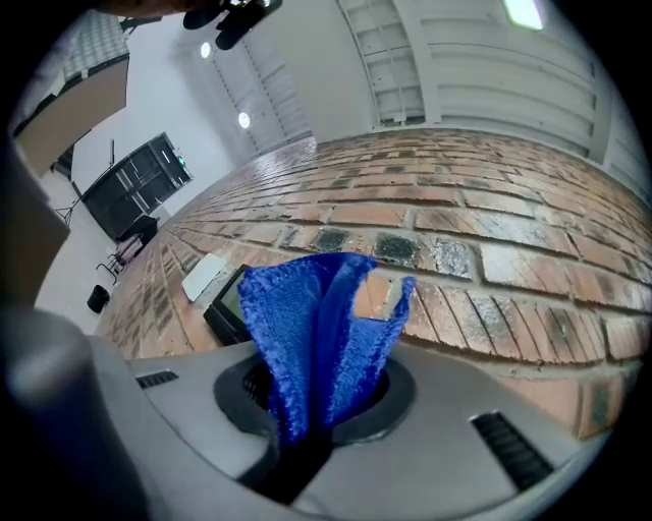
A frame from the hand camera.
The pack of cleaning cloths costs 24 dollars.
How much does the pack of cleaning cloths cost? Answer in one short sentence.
The pack of cleaning cloths costs 24 dollars.
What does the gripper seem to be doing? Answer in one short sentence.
It seems to be holding a blue cloth up near a brick wall.
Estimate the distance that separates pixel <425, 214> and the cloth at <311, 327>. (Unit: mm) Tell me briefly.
The distance is about 187 millimeters.
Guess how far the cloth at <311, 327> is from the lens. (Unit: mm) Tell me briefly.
It's roughly 72 millimeters from the lens.
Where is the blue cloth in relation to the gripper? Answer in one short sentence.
The blue cloth is in the gripper's jaws.
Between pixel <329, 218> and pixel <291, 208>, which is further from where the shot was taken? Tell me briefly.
Pixel <291, 208>.
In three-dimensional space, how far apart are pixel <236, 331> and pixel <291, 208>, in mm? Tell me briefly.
My estimate is 246 millimeters.
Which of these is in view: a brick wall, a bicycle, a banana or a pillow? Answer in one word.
Wall
